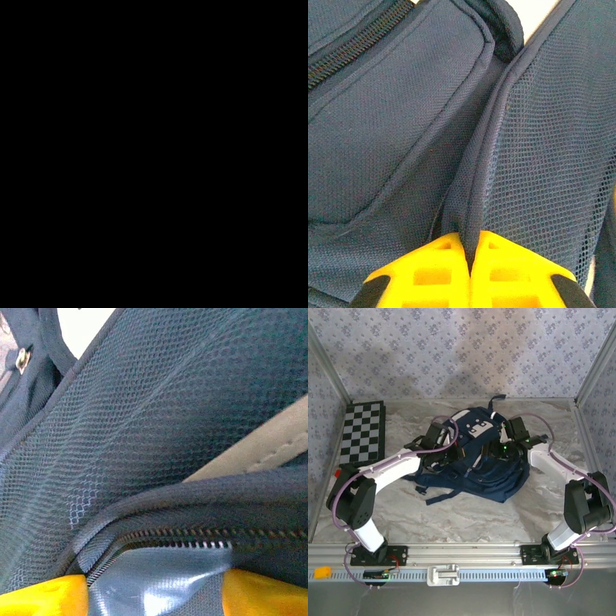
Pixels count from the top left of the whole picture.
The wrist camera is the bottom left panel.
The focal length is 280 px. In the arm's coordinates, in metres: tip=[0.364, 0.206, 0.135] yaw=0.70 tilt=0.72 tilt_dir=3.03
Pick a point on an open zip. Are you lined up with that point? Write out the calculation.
Open zip: at (207, 537)
Going straight down, the gripper lands at: (154, 584)
Error right in the picture ≈ 0.023 m
Error up in the picture ≈ 0.020 m
Picture right, in the arm's axes = (cos(yaw), sin(yaw)) = (cos(0.70), sin(0.70)) = (0.765, 0.644)
Picture up, in the arm's axes = (-sin(yaw), cos(yaw)) = (-0.644, 0.765)
Move = error right × picture right + error up × picture up = 0.023 × (0.765, 0.644) + 0.020 × (-0.644, 0.765) = (0.005, 0.030) m
Goal = tip + move = (0.364, 0.206) + (0.005, 0.030) = (0.369, 0.236) m
Length of the move = √(0.005² + 0.030²) = 0.030 m
Lined up (within 0.02 m)? 0.030 ≥ 0.02, so no
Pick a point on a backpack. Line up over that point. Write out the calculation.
Backpack: at (207, 400)
Going straight down, the gripper lands at: (154, 584)
Error right in the picture ≈ 0.023 m
Error up in the picture ≈ 0.057 m
Picture right, in the arm's axes = (cos(yaw), sin(yaw)) = (cos(0.70), sin(0.70)) = (0.765, 0.644)
Picture up, in the arm's axes = (-sin(yaw), cos(yaw)) = (-0.644, 0.765)
Move = error right × picture right + error up × picture up = 0.023 × (0.765, 0.644) + 0.057 × (-0.644, 0.765) = (-0.019, 0.058) m
Goal = tip + move = (0.364, 0.206) + (-0.019, 0.058) = (0.345, 0.264) m
Length of the move = √((-0.019)² + 0.058²) = 0.061 m
Already lined up (within 0.02 m)? 0.061 ≥ 0.02, so no
